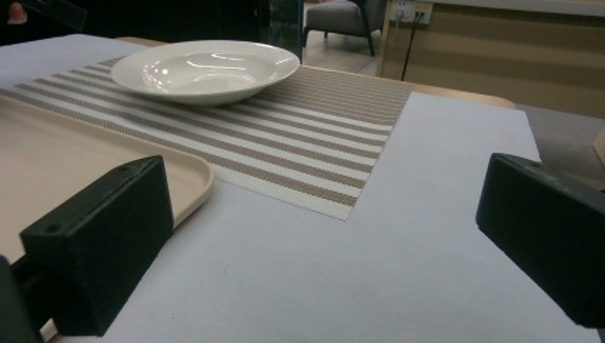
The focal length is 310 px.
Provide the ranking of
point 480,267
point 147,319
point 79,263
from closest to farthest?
point 79,263
point 147,319
point 480,267

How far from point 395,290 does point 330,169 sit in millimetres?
115

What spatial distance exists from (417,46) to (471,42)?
0.734 ft

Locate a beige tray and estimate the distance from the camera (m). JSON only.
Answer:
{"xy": [63, 163], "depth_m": 0.246}

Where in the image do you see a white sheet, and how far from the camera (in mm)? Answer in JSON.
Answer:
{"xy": [400, 236], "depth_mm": 193}

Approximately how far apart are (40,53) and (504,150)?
68.5 cm

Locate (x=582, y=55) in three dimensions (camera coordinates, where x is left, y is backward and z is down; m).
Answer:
(-1.118, -1.229, -0.462)

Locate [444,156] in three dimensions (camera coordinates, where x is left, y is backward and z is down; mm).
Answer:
(-126, -274, -13)

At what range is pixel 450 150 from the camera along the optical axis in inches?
11.11

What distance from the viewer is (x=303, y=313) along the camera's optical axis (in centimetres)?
15.0

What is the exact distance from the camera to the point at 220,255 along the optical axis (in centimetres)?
18.0

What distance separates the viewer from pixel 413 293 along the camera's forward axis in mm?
160

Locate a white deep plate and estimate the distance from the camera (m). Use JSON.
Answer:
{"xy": [207, 69], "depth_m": 0.427}

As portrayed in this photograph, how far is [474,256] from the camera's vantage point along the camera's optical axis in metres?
0.181

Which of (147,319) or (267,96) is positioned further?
(267,96)

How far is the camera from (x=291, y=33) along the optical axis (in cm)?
202.4

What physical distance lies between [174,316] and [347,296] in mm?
85

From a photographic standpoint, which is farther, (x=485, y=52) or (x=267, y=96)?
(x=485, y=52)

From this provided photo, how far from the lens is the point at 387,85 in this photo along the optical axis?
42.9 centimetres

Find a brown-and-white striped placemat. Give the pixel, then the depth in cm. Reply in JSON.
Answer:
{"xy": [321, 136], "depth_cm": 29.9}

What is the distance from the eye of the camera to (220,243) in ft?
0.614
